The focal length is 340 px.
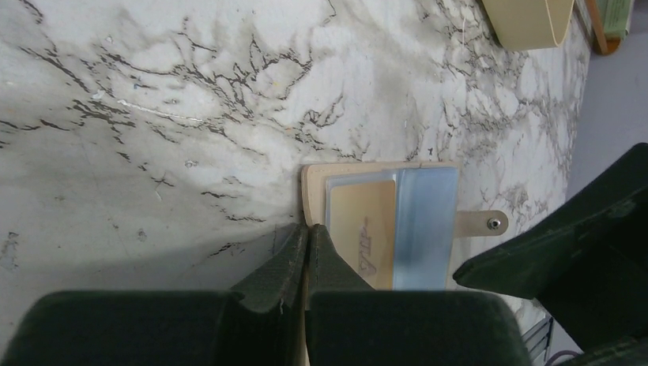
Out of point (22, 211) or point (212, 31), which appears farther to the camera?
point (212, 31)

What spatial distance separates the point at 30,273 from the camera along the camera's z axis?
86mm

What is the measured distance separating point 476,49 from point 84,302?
0.297 meters

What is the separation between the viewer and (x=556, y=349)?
0.679 meters

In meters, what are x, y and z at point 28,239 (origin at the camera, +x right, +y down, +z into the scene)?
(-0.074, 0.014, 0.085)

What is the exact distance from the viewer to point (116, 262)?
10.0 cm

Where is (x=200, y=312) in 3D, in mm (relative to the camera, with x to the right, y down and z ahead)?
(-12, 12, 32)

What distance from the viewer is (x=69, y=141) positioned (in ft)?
0.291

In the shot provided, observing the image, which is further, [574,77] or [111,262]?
[574,77]

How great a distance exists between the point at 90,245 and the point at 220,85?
6.3 cm

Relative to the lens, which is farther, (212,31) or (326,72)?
(326,72)

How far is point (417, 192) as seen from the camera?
216mm

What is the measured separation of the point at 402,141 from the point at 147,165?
144 millimetres

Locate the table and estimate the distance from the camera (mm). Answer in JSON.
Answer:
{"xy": [147, 113], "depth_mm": 102}

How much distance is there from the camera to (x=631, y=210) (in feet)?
0.543

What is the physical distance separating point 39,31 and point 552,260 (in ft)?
0.723

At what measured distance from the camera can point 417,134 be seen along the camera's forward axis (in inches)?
8.50

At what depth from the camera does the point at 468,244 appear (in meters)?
0.303
